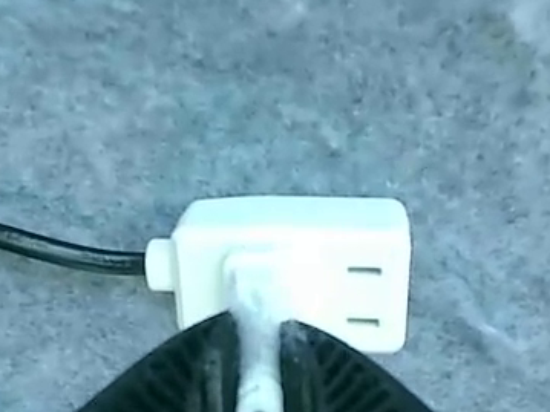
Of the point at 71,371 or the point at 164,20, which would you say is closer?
the point at 164,20

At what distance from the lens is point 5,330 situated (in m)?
0.15

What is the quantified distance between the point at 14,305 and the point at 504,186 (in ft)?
0.33

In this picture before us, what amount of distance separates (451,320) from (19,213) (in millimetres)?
90

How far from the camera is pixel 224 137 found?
0.13m

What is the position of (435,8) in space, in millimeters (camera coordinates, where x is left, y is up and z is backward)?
(-28, 34, -118)

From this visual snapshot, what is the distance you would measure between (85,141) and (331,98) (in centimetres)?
4.6

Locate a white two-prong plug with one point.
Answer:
(253, 304)

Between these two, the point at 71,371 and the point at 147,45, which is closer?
the point at 147,45

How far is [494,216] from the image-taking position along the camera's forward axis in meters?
0.13

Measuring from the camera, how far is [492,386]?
15.1 centimetres

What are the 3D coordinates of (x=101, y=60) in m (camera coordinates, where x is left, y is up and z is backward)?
(0.030, 0.026, -0.124)

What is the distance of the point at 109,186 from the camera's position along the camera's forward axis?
0.13 meters

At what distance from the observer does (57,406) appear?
0.16 metres

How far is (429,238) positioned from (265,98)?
0.04 metres

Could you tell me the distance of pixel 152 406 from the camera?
101 mm

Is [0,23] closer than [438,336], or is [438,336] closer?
[0,23]

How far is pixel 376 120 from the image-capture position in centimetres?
12.6

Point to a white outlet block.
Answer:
(308, 258)
